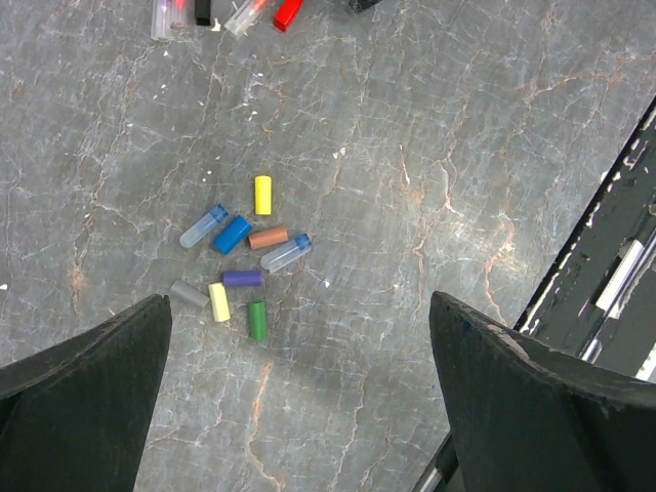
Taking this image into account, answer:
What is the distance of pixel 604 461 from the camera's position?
0.212ft

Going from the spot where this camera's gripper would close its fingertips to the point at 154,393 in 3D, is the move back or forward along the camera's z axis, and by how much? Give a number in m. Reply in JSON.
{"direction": "back", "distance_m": 0.018}

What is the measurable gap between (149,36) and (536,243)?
367mm

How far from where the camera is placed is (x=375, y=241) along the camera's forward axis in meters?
0.374

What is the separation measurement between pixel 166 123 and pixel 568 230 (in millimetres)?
354

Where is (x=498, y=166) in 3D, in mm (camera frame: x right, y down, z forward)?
(146, -68, 389)

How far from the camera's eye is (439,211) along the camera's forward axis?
0.382m

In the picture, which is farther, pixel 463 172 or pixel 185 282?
pixel 463 172

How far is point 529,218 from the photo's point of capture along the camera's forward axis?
39.4 centimetres

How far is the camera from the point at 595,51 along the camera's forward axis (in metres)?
0.401

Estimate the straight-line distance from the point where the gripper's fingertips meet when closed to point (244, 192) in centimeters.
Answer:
22.5

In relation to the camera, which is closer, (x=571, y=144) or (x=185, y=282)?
(x=185, y=282)

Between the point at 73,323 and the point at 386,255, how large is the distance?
0.851ft

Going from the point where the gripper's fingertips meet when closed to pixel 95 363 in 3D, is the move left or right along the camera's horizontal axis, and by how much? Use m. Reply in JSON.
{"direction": "left", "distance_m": 0.040}

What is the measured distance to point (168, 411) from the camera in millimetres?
352

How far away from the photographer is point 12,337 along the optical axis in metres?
0.333

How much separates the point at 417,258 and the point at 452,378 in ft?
0.845

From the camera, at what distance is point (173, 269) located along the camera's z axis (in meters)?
0.350

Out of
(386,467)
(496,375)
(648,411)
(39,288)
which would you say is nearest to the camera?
(648,411)

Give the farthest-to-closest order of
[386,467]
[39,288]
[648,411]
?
1. [386,467]
2. [39,288]
3. [648,411]

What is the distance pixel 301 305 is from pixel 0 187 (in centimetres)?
25.5

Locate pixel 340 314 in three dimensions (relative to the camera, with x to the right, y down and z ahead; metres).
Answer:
(0.010, 0.057, 0.371)

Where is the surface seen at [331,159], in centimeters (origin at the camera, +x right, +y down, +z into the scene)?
(0.2, -7.1, 36.8)

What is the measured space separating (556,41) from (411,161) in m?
0.168

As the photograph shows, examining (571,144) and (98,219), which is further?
(571,144)

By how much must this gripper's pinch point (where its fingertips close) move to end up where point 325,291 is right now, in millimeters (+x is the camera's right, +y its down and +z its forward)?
(8, 19, 220)

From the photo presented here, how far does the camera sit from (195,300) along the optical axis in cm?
34.4
